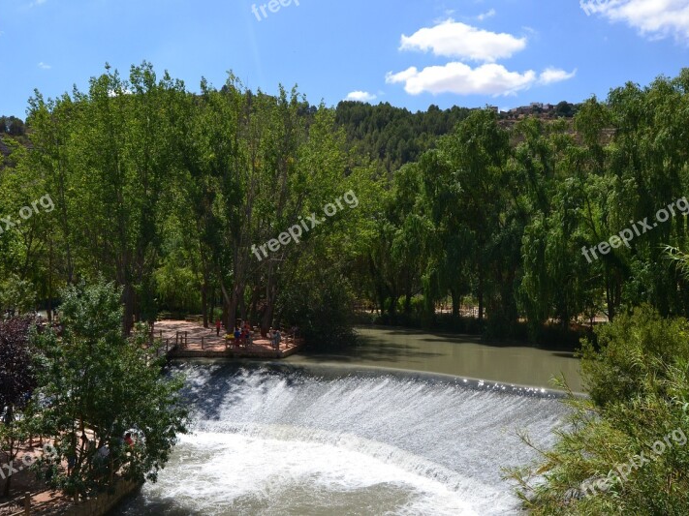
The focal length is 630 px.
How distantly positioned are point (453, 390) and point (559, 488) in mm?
14697

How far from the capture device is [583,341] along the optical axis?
54.3 ft

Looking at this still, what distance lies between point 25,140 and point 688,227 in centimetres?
4107

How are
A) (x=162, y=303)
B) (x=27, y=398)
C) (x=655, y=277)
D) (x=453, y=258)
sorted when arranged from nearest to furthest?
(x=27, y=398), (x=655, y=277), (x=453, y=258), (x=162, y=303)

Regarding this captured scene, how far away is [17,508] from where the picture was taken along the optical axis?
14.1m

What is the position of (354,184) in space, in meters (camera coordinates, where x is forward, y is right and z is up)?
(36.83, 0.56, 4.29)

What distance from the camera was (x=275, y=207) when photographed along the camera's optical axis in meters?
32.4

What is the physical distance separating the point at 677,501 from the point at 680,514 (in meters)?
0.11

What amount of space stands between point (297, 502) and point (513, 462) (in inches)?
235

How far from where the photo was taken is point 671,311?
25.4 m

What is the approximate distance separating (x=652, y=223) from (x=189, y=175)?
20914mm

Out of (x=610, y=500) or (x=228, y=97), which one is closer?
(x=610, y=500)

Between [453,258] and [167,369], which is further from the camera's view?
[453,258]

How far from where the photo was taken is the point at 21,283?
2230cm

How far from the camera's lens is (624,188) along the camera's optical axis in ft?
85.8

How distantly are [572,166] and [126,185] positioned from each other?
21848 millimetres

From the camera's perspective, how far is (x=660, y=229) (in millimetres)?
26154

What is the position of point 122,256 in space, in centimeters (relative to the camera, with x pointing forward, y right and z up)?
(3140, -1110, 10)

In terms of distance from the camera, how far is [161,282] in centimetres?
4453

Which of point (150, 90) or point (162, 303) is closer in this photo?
point (150, 90)

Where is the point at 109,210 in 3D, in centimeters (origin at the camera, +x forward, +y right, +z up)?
(3016, -1127, 228)

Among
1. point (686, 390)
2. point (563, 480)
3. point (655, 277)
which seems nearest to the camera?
point (686, 390)

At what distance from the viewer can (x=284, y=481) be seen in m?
18.1
